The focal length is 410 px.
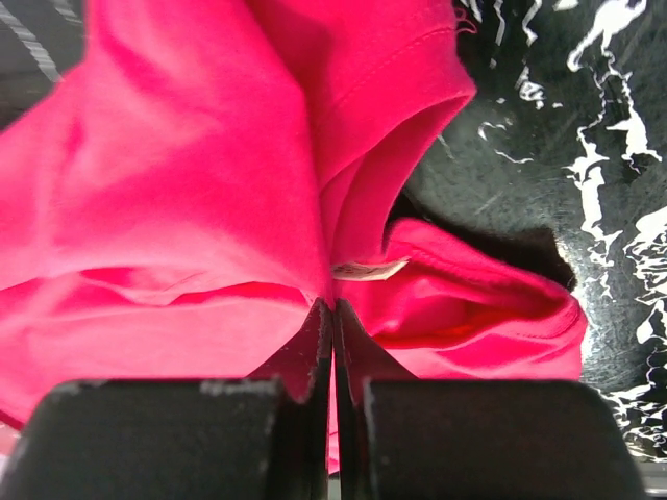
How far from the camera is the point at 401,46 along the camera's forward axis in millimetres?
123

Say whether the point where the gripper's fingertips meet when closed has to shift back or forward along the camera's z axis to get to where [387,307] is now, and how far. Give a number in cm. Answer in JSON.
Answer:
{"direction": "forward", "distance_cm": 4.1}

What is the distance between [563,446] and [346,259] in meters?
0.14

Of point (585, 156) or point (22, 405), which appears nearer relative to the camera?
point (585, 156)

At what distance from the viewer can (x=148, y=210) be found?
16.7 cm

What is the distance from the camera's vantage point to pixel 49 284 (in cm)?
24.5

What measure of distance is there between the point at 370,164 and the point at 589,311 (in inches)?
5.02

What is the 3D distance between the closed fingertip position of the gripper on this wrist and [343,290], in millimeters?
38

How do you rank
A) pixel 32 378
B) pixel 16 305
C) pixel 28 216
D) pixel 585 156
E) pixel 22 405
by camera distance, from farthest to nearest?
1. pixel 22 405
2. pixel 32 378
3. pixel 16 305
4. pixel 28 216
5. pixel 585 156

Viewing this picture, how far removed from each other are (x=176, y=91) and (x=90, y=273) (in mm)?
129

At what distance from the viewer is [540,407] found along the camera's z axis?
0.106ft

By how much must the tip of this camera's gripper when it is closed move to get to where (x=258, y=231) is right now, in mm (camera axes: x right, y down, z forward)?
(-28, -28, 7)

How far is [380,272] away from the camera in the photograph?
177 mm

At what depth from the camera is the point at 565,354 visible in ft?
0.61

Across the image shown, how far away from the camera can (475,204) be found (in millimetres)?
164

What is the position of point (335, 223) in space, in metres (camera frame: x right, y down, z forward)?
(-0.001, -0.012, 0.162)

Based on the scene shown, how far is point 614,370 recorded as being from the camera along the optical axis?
0.21 meters

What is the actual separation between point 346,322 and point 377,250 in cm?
5.6

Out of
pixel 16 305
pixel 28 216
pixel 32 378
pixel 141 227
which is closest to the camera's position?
pixel 141 227

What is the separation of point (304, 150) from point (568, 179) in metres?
0.10

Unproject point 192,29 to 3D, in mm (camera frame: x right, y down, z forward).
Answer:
(-47, -73, 131)

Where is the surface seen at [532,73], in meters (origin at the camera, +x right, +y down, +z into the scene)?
(0.061, -0.057, 0.128)

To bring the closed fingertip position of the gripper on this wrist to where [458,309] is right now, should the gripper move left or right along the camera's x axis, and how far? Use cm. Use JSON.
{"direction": "right", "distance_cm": 5.7}

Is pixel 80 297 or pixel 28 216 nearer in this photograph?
pixel 28 216

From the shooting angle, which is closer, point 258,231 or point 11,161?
point 258,231

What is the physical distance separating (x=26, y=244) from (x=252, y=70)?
164mm

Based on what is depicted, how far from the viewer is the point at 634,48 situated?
0.386 feet
